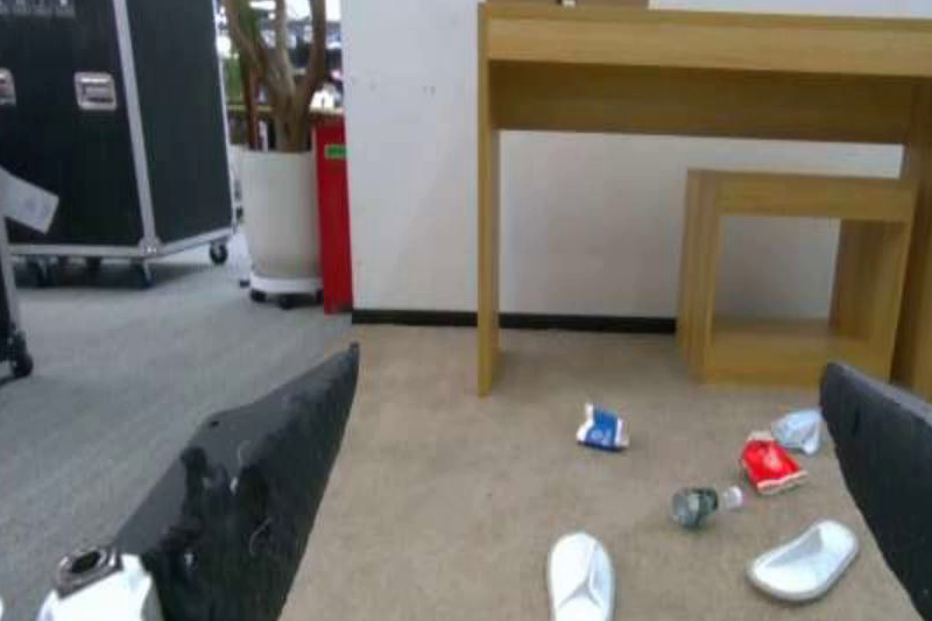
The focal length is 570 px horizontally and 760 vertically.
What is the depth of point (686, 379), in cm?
176.5
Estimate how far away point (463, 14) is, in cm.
197.5
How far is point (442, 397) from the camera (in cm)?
158.3
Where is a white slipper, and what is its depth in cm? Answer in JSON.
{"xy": [580, 571], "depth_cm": 90.7}
